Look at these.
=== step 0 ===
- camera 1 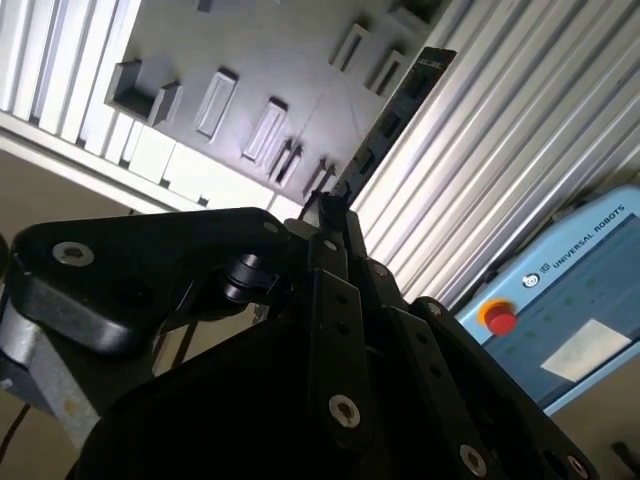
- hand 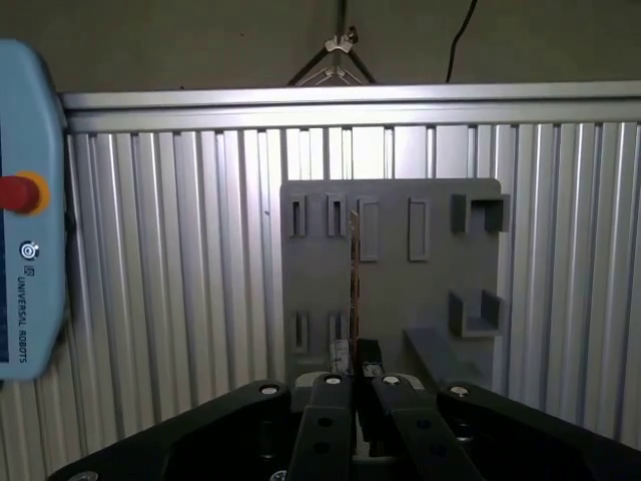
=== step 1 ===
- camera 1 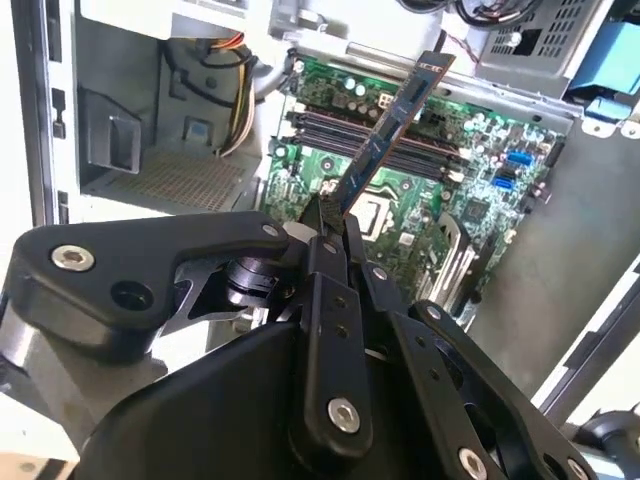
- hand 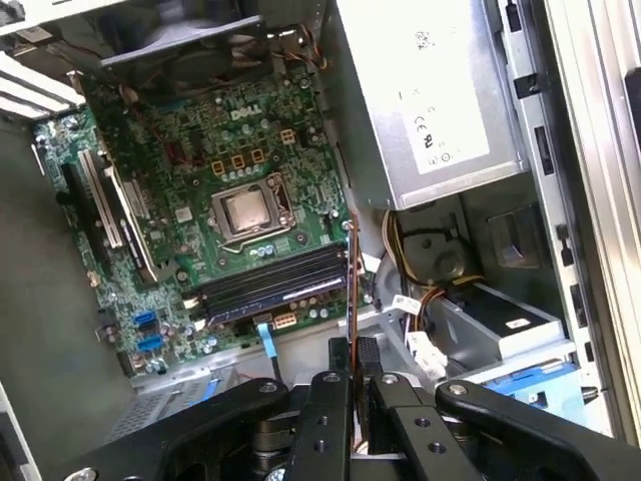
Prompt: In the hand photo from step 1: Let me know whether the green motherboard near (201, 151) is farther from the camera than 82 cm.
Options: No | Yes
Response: No

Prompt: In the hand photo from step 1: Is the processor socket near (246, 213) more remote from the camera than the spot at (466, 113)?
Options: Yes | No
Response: Yes

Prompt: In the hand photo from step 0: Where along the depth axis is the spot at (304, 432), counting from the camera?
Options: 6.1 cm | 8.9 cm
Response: 8.9 cm

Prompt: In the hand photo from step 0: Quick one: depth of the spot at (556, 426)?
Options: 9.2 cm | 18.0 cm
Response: 9.2 cm

